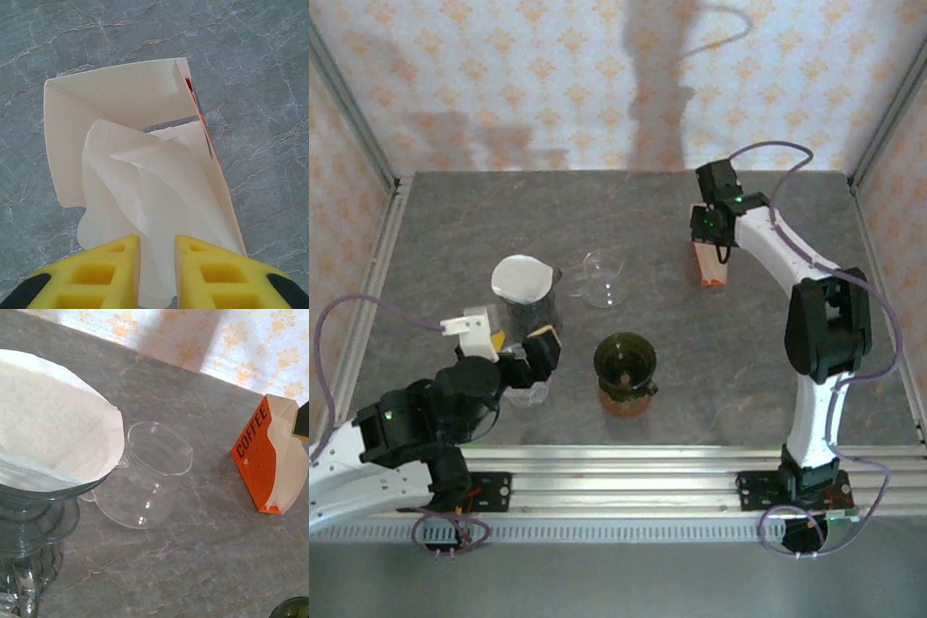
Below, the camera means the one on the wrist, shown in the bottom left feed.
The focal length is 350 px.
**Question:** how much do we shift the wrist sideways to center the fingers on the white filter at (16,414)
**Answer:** Left by 3.9 inches

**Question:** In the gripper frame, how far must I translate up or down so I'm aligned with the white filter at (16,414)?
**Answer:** Up by 0.6 inches

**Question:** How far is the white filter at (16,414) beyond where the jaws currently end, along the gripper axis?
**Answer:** About 6.0 inches

